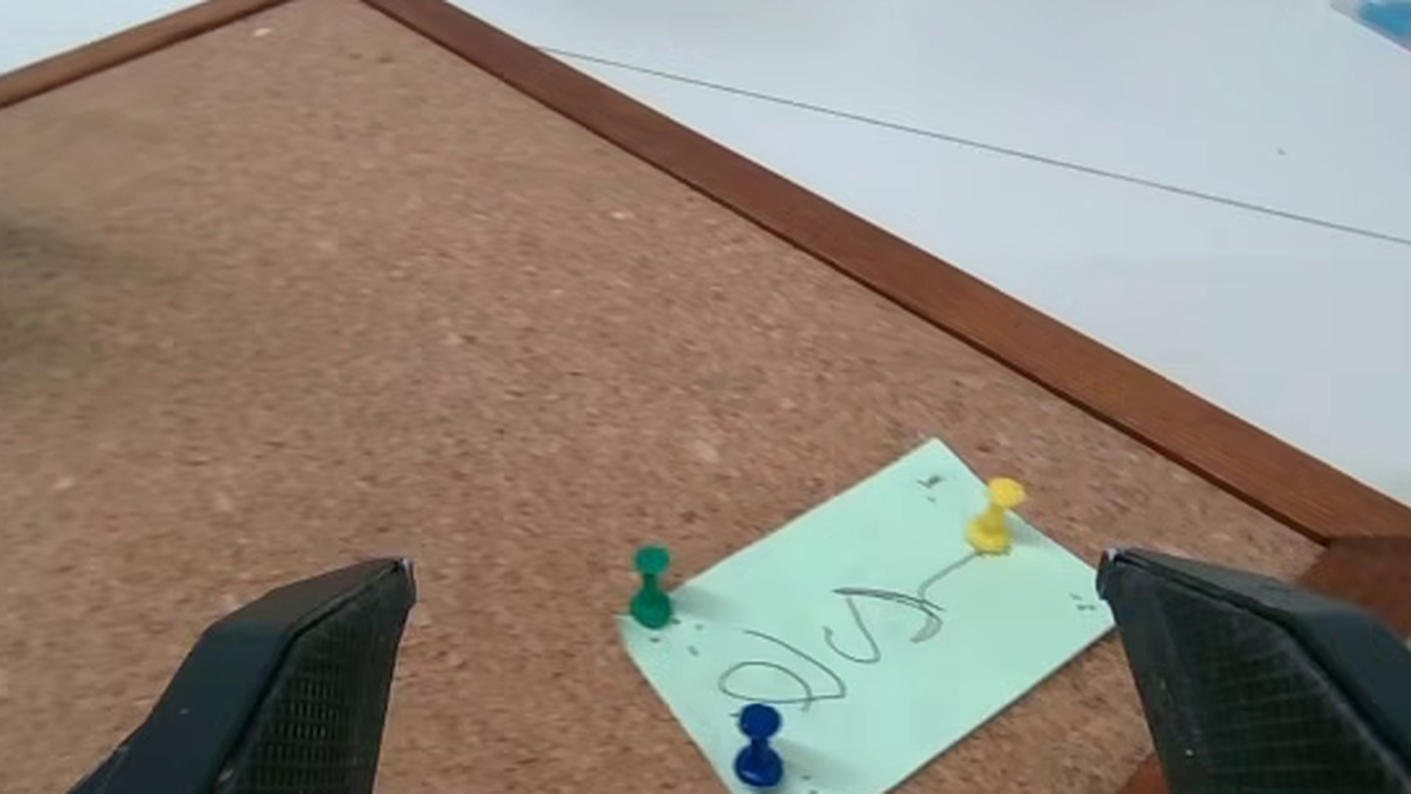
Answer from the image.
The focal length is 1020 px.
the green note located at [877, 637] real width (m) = 0.050
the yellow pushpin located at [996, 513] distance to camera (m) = 0.178
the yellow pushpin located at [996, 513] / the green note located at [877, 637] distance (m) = 0.031
